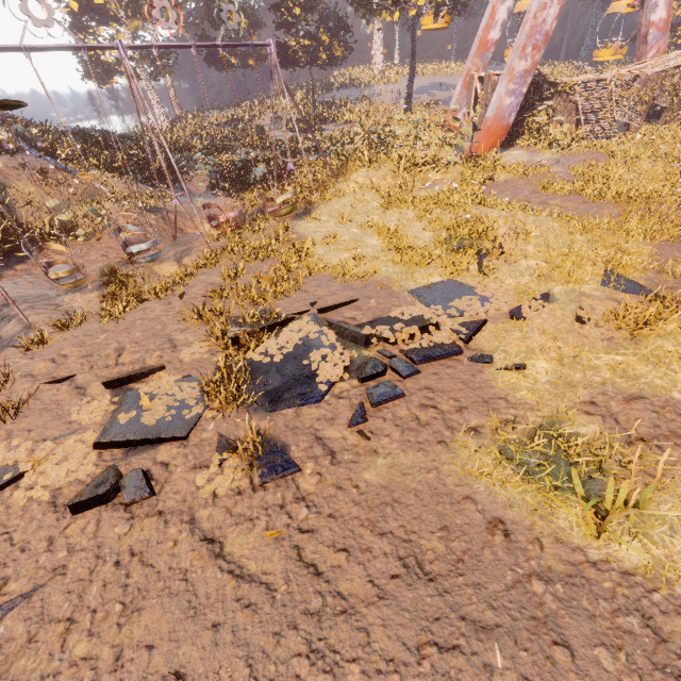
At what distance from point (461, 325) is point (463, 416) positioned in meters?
2.60

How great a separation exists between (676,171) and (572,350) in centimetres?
1554

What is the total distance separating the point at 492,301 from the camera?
841cm

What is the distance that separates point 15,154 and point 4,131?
6.56 ft

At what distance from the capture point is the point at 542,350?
258 inches

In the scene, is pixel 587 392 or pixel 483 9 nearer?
pixel 587 392

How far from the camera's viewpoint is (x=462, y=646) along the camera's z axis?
10.9ft

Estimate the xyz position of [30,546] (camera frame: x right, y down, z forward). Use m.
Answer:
(-4.29, 2.85, 4.71)

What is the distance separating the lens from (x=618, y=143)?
64.1 ft

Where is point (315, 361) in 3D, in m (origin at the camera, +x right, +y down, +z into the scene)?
(-0.52, 0.43, 7.03)

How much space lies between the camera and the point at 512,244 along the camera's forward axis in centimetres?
1013

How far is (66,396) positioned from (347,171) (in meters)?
17.0

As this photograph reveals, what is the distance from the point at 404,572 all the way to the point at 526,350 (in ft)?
15.2

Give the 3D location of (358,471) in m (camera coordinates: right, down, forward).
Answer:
(0.27, 1.99, 5.14)

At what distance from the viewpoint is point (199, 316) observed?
8.88 m

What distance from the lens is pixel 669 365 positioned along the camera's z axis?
5.93 metres

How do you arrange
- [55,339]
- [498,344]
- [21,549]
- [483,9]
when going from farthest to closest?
[483,9]
[55,339]
[498,344]
[21,549]

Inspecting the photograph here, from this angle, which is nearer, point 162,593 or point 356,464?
point 162,593

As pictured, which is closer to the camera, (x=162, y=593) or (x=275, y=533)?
(x=275, y=533)

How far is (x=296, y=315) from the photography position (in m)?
8.79

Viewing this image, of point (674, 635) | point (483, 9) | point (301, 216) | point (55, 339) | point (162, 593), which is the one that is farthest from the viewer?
point (483, 9)

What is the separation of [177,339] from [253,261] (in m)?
4.48

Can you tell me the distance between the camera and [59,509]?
511cm
